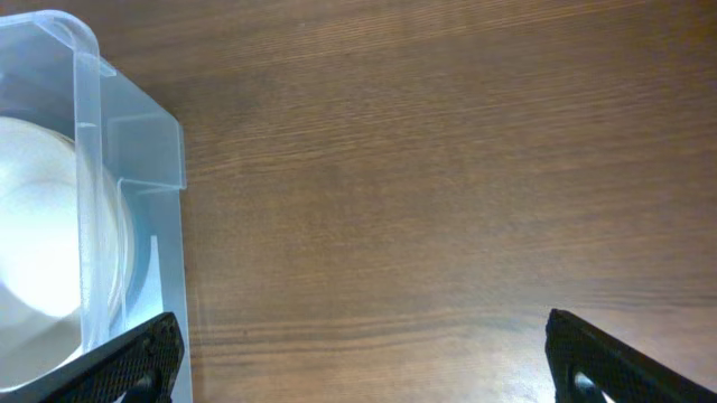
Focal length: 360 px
### Tell me how much farther the gripper must advance to line up with the container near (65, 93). Report lengths in cm. Digits only.
22.2

### left or right of the jaws: the container
left

